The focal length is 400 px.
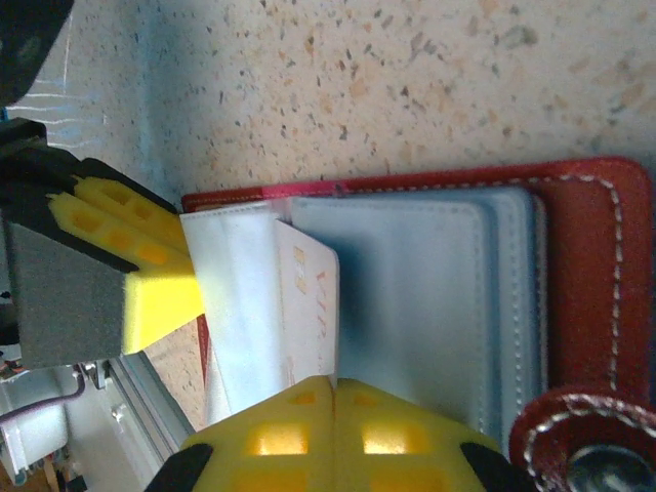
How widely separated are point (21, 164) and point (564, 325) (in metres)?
0.17

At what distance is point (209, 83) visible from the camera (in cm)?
14.1

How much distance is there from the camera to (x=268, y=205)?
0.413 ft

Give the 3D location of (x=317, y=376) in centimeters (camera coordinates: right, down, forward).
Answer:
(-0.3, 2.8, 9.0)

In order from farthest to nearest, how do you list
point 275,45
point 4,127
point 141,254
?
point 4,127, point 141,254, point 275,45

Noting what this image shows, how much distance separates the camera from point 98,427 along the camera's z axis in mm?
471

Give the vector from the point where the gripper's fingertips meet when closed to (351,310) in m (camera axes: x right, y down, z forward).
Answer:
(0.004, -0.020, 0.003)

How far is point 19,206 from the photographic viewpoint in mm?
116

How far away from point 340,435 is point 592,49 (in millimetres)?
73

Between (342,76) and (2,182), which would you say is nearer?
(342,76)

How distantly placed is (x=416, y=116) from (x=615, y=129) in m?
0.04

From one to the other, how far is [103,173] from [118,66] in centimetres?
7.5

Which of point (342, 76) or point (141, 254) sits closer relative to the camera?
point (342, 76)

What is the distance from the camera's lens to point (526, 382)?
69mm

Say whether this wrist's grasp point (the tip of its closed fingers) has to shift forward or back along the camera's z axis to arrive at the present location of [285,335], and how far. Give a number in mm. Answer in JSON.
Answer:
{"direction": "forward", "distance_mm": 28}

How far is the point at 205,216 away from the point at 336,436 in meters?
0.09

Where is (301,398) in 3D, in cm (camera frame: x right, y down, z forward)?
(-0.6, 2.9, 8.0)

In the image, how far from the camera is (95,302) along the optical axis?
124 mm

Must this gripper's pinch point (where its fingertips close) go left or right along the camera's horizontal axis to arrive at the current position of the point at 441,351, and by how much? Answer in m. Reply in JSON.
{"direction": "right", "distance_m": 0.020}

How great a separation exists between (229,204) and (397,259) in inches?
3.31

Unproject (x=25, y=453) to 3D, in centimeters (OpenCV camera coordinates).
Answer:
(-47.3, 31.6, 61.9)

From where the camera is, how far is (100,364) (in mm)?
351

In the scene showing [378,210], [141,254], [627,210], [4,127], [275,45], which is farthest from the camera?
[4,127]

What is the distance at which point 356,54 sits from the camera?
93 mm

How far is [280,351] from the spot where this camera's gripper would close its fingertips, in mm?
41

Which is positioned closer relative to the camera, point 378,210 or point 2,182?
point 378,210

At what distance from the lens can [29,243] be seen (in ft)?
0.37
